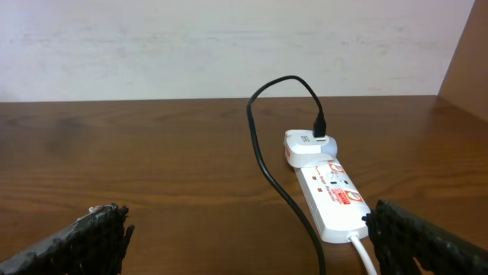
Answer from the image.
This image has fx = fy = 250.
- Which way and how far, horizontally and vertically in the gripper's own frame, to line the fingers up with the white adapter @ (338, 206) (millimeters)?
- 111mm right / 123mm down
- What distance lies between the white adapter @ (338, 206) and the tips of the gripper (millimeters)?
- roughly 228mm
